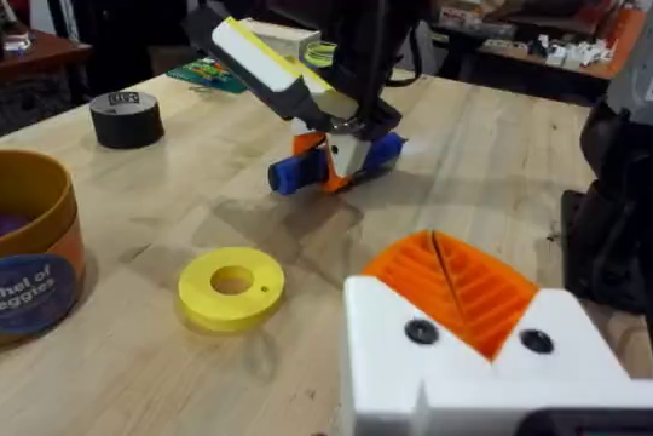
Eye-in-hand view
The span of the yellow disc from edge to edge is 84 mm.
The distance from the bucket at (7, 262) to the tabletop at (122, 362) is 102 mm.
Seen from the camera, the screwdriver lies at a depth of 484 mm.
